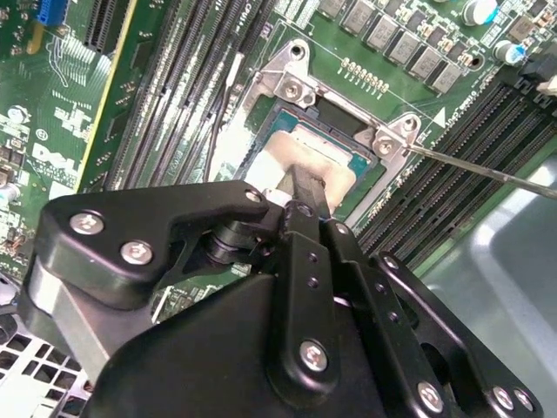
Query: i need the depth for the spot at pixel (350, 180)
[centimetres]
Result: approx. 15.3 centimetres
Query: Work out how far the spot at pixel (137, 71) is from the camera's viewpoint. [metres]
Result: approx. 0.129 metres
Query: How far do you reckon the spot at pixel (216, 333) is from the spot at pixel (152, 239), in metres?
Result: approx. 0.025 metres
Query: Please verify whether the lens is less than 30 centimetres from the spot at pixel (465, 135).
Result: yes
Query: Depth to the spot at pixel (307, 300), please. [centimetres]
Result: approx. 7.7 centimetres
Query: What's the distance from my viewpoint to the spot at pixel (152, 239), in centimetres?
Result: approx. 7.6 centimetres
